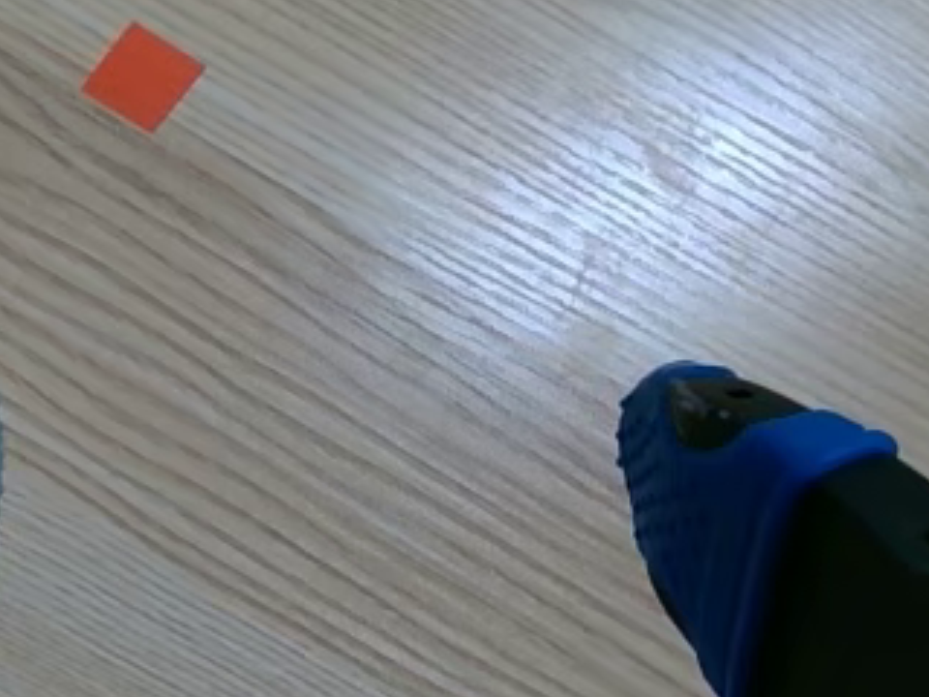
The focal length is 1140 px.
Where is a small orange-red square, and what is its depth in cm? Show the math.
Location: (140, 74)
Edges: (102, 52), (179, 104)
Span in the image = √((179 − 102)² + (104 − 52)²) = 93 px
Real span ≈ 2.1 cm
Depth = focal length × real span / span in the image = 1140 × 2.1 / 93 = 25.7 cm
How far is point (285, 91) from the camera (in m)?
0.262
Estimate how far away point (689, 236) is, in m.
0.270
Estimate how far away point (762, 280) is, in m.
0.271
